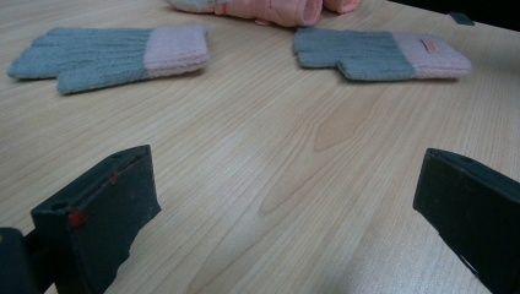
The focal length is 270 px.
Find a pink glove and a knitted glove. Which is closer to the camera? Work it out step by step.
Pink glove: at (290, 12), depth ~ 28.6 cm
Knitted glove: at (375, 55), depth ~ 25.0 cm
Depths: 25.0 < 28.6
Closer to the camera: knitted glove
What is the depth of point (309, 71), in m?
0.25
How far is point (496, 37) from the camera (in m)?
0.33
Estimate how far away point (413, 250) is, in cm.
12.9
